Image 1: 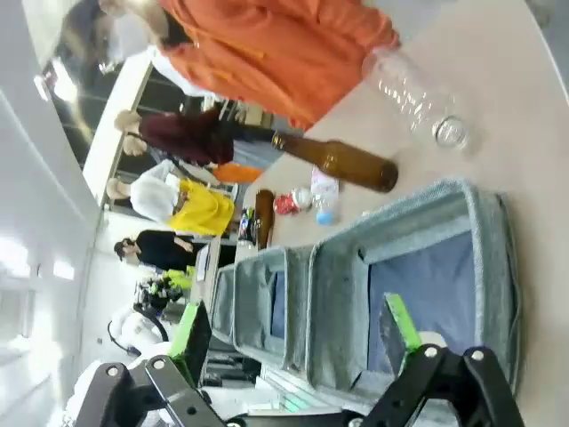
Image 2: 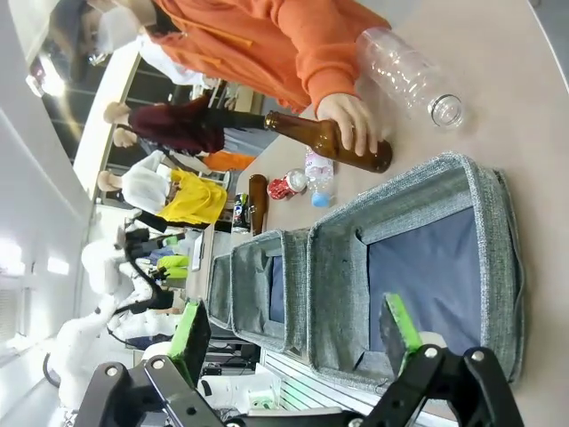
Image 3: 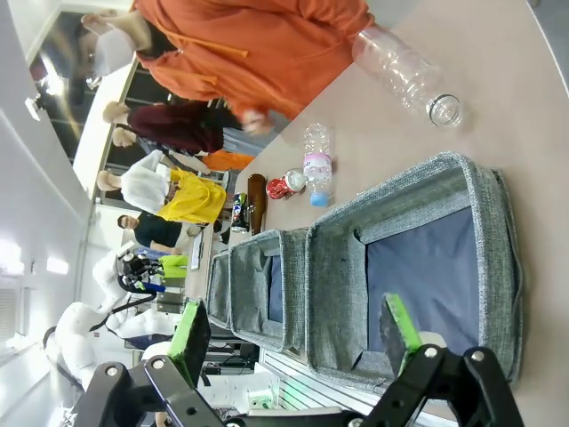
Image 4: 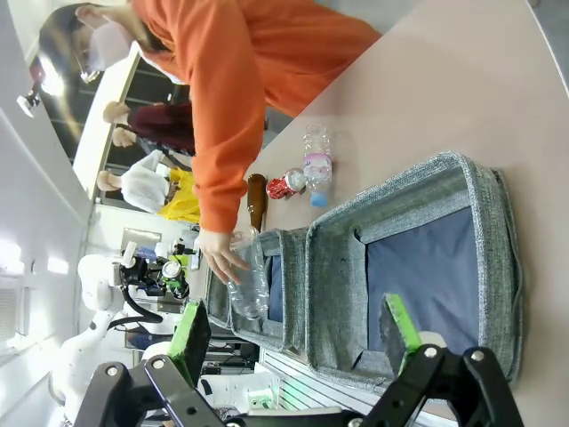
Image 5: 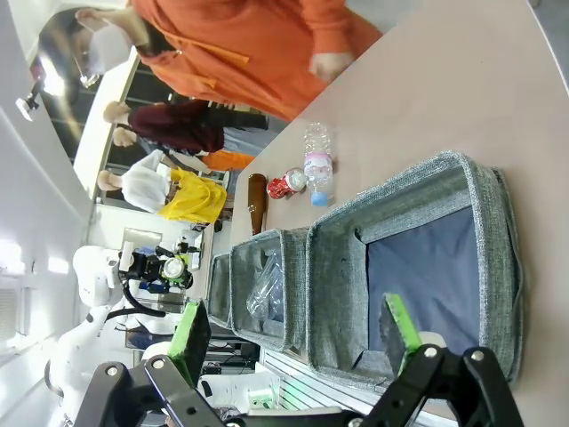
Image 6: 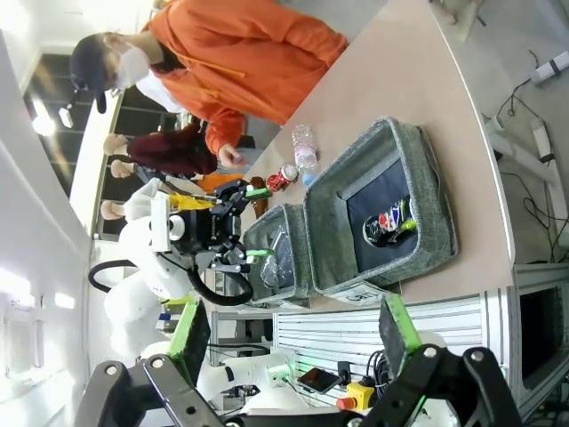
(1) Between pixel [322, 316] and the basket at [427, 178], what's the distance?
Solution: 0.68 meters.
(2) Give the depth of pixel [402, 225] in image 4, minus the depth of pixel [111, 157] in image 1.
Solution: -4.73 meters.
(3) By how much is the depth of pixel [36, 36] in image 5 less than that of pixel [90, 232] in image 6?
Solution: 2.32 meters.
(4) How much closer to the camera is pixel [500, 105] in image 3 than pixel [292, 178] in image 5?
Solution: 0.42 meters.
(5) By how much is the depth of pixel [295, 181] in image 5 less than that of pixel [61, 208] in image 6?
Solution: 2.88 meters.
